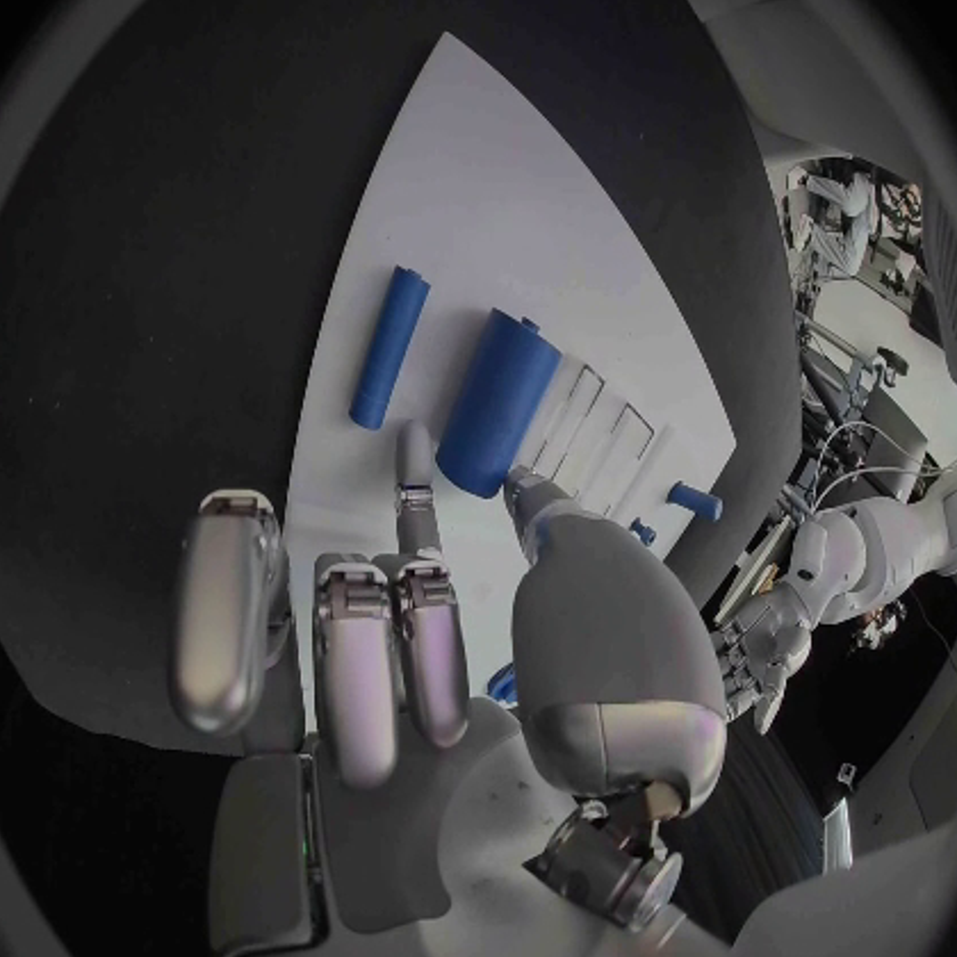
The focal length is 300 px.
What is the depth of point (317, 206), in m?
0.079
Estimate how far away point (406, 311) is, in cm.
9.6
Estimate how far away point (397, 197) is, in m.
0.085
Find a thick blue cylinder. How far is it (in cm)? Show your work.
Location: (493, 402)
Edges: (460, 389), (528, 421)
Size in the image = sqrt((528 - 460)^2 + (421 - 389)^2) = 75 px
True size ≈ 2.9 cm
Depth = focal length * true size / size in the image = 300 * 2.9 / 75 = 11.6 cm
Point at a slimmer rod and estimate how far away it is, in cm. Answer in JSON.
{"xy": [386, 349], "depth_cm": 10.1}
